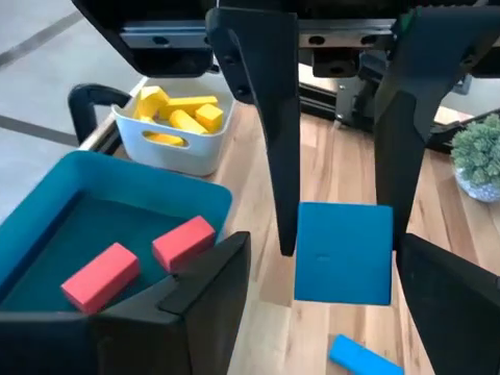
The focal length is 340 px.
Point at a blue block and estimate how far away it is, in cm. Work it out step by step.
Location: (344, 230)
Opposite edges: (342, 302), (346, 204)
Size in the image = sqrt((346 - 342)^2 + (302 - 204)^2) = 98 px
Actual size: about 3.1 cm
Distance from the camera = focal length * actual size / size in the image = 340 * 3.1 / 98 = 10.8 cm
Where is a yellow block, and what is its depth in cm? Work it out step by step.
Location: (186, 104)
Opposite edges: (158, 110), (217, 103)
Size in the image = sqrt((217 - 158)^2 + (110 - 103)^2) = 59 px
Actual size: about 8.7 cm
Distance from the camera = focal length * actual size / size in the image = 340 * 8.7 / 59 = 50.1 cm
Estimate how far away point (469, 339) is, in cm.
6.9
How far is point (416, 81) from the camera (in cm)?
12.5
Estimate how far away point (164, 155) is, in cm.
43.5
